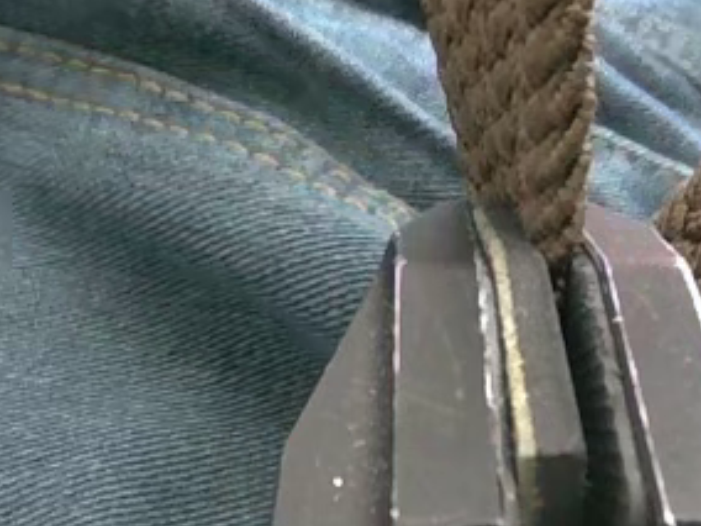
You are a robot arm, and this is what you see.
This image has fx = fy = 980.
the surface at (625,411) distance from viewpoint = 2.5 in.
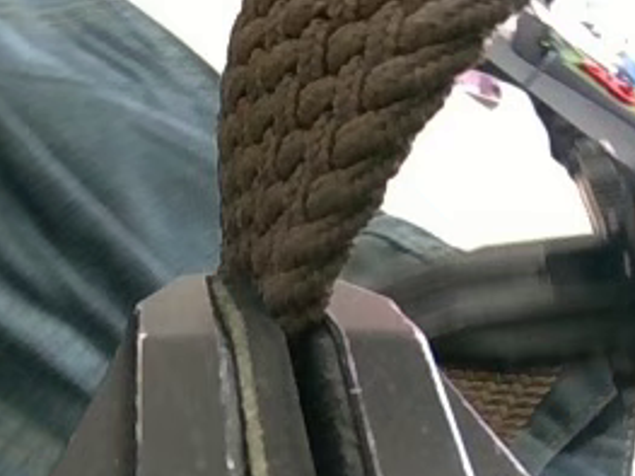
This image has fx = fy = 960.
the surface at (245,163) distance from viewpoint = 3.2 in.
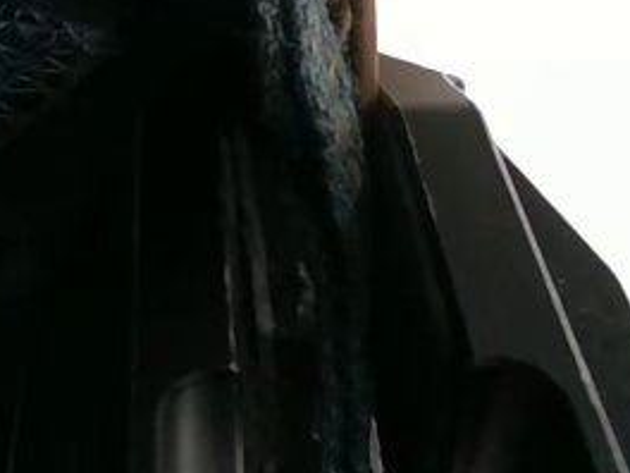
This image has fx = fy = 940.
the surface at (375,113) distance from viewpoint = 2.9 in.
